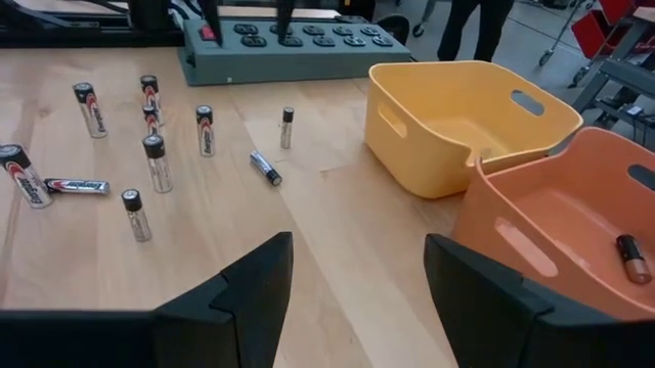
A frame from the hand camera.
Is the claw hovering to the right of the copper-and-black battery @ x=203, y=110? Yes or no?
yes
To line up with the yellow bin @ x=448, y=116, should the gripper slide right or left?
right
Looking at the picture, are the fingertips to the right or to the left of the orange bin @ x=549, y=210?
left
